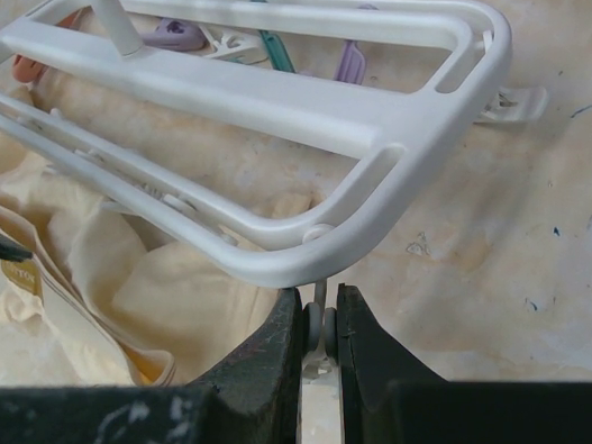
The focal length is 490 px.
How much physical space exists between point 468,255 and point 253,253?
12.4 centimetres

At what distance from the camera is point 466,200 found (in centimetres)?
22.4

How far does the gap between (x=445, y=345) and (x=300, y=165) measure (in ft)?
0.40

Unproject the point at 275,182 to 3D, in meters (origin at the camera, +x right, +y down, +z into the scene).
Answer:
(-0.011, -0.022, 0.275)

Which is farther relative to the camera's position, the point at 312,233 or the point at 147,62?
the point at 147,62

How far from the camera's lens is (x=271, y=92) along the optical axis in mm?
184

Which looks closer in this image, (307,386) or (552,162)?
(552,162)

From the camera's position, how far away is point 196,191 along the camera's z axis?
167mm

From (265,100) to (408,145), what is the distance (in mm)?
65

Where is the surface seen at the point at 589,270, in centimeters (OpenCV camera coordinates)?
(12.4, 2.0, 19.4)

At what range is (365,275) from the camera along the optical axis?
239mm

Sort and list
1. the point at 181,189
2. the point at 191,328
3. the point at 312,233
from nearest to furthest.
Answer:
the point at 312,233, the point at 181,189, the point at 191,328

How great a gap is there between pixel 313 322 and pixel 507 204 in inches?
5.25

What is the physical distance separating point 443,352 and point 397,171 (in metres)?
0.11

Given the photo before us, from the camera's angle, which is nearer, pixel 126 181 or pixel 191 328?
pixel 126 181

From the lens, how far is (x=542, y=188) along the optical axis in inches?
8.26

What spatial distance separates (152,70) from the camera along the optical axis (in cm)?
22.8

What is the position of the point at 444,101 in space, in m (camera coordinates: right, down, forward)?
(0.046, -0.037, 0.148)

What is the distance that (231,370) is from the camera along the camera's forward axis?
8.3cm

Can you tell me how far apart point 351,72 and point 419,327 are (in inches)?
5.34

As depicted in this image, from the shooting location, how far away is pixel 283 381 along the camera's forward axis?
77mm

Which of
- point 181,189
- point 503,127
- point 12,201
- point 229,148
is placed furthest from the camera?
point 12,201

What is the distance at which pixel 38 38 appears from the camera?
30.1 centimetres
